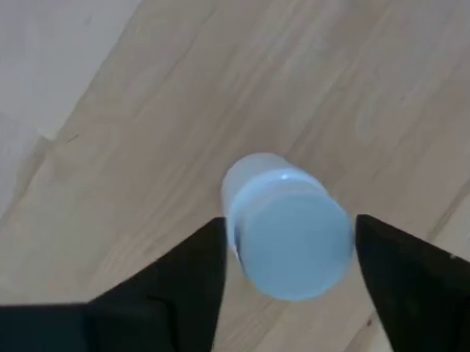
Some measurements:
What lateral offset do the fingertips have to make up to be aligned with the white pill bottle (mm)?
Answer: 2 to the left
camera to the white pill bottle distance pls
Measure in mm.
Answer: 97
